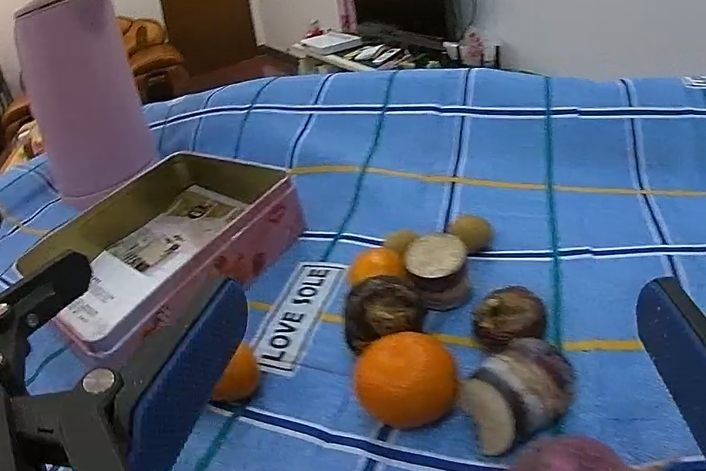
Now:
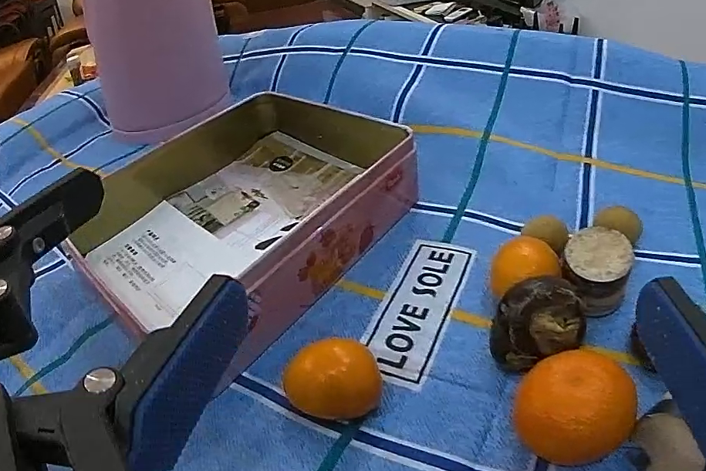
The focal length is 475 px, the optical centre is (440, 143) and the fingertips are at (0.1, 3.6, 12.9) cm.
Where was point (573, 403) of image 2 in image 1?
[393, 371]
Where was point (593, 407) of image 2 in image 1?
[409, 374]
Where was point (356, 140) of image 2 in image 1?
[254, 185]
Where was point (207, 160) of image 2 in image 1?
[139, 214]
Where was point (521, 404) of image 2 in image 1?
[358, 377]
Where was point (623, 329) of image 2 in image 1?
[468, 318]
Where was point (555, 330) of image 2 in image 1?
[386, 318]
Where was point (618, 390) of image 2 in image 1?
[432, 361]
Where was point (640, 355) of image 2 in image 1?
[482, 339]
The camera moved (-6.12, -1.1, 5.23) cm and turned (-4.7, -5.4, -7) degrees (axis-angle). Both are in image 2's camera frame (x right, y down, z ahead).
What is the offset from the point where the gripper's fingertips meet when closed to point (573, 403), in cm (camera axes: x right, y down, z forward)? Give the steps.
In image 1: (393, 371)
Lens distortion: too large to triangulate
Estimated depth: about 14.6 cm
Right of the camera: about 4.8 cm
Down from the camera: about 9.3 cm
From the fingertips = (right, down, depth) - fingertips = (4.8, 9.3, 14.6) - (0.1, 3.6, 12.9) = (4.7, 5.7, 1.7) cm
Is that point where the fingertips would close? no
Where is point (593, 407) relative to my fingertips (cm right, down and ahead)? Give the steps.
In image 1: (409, 374)
Lens distortion: too large to triangulate
Estimated depth: about 14.3 cm
Right of the camera: about 5.4 cm
Down from the camera: about 9.3 cm
From the fingertips = (right, down, depth) - fingertips = (5.4, 9.3, 14.3) - (0.1, 3.6, 12.9) = (5.3, 5.7, 1.4) cm
Is that point where the fingertips would close? no
